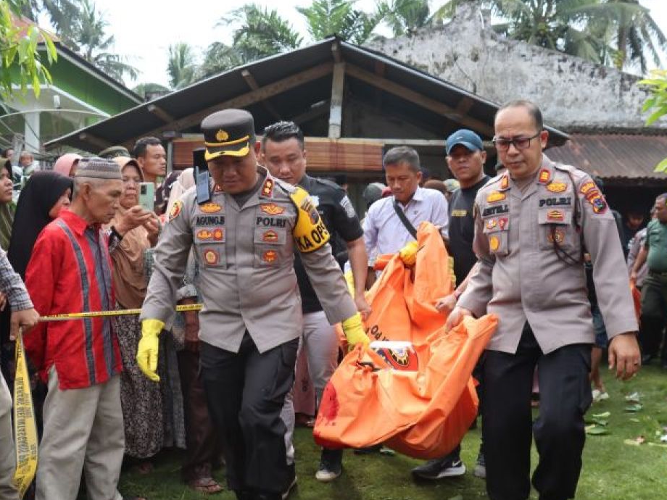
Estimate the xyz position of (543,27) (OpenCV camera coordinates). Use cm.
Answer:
(820, -868, 2769)

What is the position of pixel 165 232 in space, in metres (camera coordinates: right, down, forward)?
(-0.85, -0.09, 3.65)

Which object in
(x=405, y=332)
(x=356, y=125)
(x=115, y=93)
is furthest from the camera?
(x=115, y=93)

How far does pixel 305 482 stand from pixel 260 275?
166 cm

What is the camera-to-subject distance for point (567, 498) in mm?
3147

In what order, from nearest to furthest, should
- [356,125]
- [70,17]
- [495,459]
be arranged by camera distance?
[495,459], [356,125], [70,17]

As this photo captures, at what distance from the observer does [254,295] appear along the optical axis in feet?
11.3

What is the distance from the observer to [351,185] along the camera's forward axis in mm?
10841

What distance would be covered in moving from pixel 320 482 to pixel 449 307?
4.57 feet

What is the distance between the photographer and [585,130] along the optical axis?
15.7 meters

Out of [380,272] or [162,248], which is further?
[380,272]

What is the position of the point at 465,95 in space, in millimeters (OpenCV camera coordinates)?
(1821, -2128, 9779)

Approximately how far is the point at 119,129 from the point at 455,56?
28.5 ft

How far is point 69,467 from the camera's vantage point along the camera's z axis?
373 centimetres

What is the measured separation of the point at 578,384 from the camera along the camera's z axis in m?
3.10

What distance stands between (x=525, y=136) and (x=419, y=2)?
2015cm

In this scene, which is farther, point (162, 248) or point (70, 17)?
point (70, 17)

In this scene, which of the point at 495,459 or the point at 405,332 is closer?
the point at 495,459

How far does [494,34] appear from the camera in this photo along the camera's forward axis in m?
16.6

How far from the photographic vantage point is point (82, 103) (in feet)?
66.4

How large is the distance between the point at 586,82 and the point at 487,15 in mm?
12650

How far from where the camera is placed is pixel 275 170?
446cm

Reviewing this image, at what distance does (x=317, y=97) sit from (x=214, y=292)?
9.16 meters
